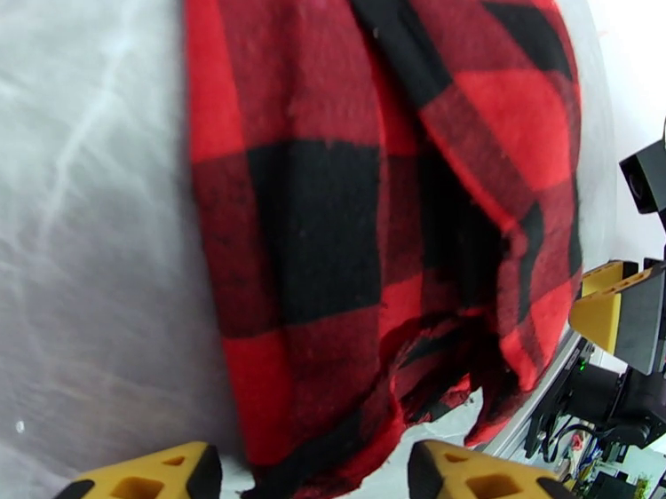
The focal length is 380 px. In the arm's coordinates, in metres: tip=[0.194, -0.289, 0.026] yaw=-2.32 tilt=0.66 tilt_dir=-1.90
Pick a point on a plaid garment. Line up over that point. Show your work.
Plaid garment: at (393, 85)
Going straight down, the gripper lands at: (327, 458)
Offset right in the picture ≈ 0.027 m
Offset up in the picture ≈ 0.097 m
Picture right, in the arm's axes = (cos(yaw), sin(yaw)) = (cos(-2.32), sin(-2.32)) = (-0.681, -0.732)
Picture up, in the arm's axes = (-sin(yaw), cos(yaw)) = (0.732, -0.681)
Move = offset right × picture right + offset up × picture up = 0.027 × (-0.681, -0.732) + 0.097 × (0.732, -0.681) = (0.053, -0.086) m
New position = tip + move = (0.194, -0.289) + (0.053, -0.086) = (0.247, -0.375) m
Length of the move = √(0.053² + (-0.086)²) = 0.101 m
Lined up before the move (within 0.02 m)? 0.101 ≥ 0.02, so no
